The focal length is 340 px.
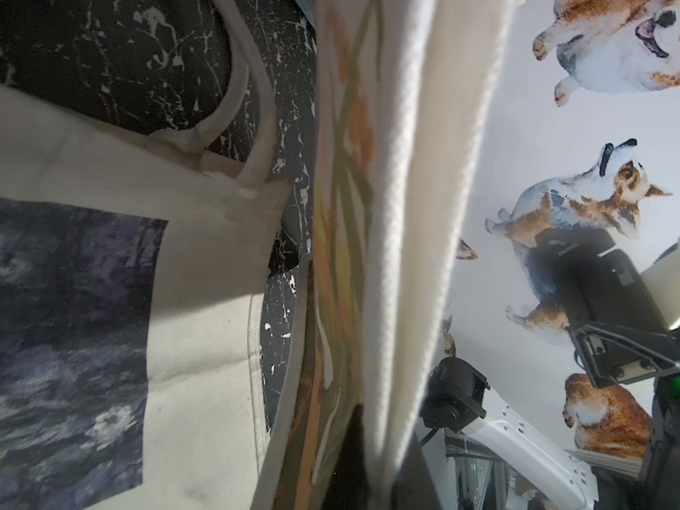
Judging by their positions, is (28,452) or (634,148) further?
(634,148)

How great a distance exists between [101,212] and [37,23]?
10.6 centimetres

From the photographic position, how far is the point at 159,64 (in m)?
0.265

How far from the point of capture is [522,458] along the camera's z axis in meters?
0.449

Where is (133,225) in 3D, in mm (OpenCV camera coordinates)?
(-134, -19, 242)

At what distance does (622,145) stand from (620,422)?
20.87 inches

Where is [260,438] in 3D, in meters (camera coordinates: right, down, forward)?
(-0.068, 0.154, 0.327)

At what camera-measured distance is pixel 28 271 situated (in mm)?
204

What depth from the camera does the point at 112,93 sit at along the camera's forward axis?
241mm

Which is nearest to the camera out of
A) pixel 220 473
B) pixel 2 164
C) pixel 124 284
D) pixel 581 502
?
pixel 2 164

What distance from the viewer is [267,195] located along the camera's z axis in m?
0.311

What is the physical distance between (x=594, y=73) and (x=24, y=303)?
33.08 inches

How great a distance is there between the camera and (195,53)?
28.8 centimetres

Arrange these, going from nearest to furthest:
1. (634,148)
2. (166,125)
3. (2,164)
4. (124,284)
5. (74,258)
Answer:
(2,164) < (74,258) < (124,284) < (166,125) < (634,148)

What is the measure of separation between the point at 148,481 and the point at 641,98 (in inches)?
33.71

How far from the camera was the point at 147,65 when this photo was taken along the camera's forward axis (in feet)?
0.846

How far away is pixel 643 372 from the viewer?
24.4 centimetres

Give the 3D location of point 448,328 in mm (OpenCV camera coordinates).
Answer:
(281, 173, 839)

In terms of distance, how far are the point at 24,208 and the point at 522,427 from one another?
1.858ft

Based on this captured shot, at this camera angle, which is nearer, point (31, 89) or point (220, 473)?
point (31, 89)

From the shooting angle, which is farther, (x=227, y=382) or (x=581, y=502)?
(x=581, y=502)

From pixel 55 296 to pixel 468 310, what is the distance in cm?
76.5

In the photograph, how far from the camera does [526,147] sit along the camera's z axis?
2.193ft
